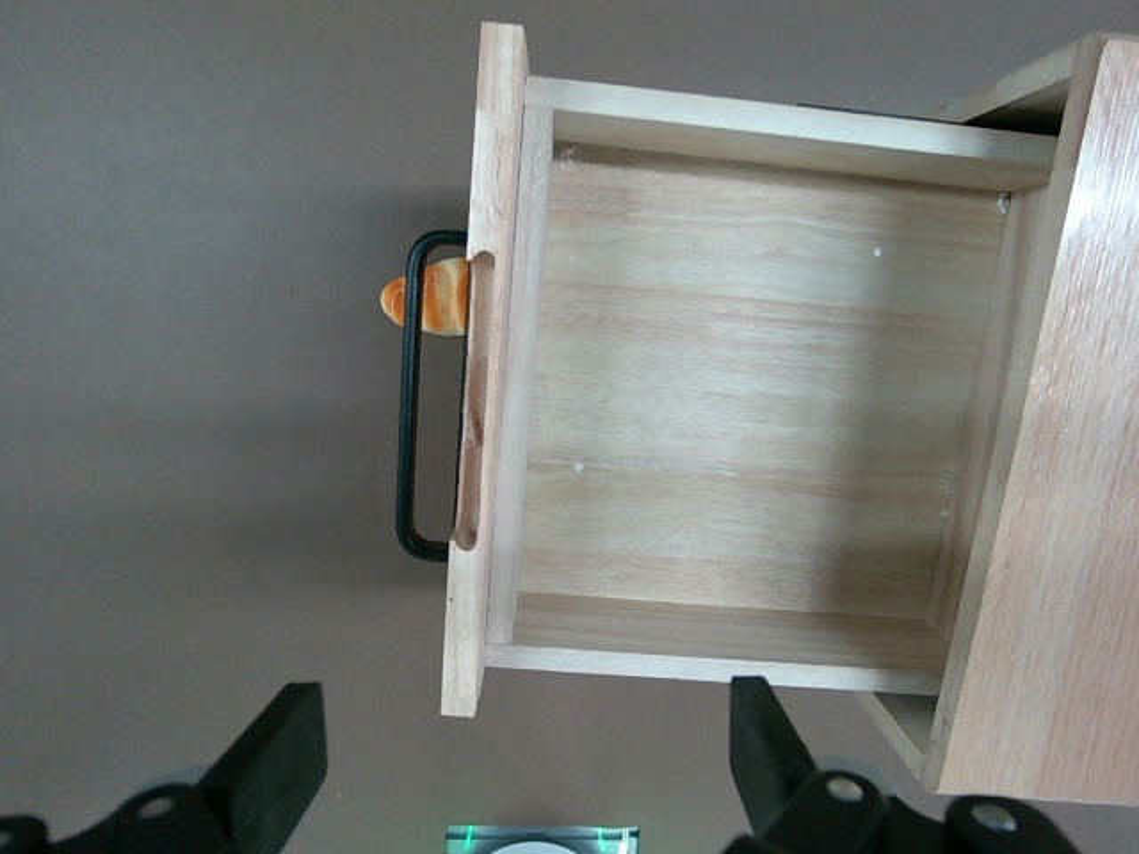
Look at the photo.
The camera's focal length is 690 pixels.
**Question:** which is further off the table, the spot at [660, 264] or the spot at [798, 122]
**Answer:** the spot at [798, 122]

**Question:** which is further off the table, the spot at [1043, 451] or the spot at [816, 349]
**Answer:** the spot at [1043, 451]

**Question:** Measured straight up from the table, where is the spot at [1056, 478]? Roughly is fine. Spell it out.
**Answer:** thirteen inches

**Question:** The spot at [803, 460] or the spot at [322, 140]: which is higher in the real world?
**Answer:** the spot at [803, 460]

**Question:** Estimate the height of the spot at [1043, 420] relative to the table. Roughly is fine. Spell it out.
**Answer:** thirteen inches

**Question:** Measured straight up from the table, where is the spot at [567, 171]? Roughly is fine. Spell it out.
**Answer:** nine inches

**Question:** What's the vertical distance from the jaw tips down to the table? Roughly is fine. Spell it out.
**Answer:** eighteen inches

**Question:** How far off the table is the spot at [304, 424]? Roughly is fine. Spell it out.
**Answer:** zero inches

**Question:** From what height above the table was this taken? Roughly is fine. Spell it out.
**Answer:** twenty-four inches

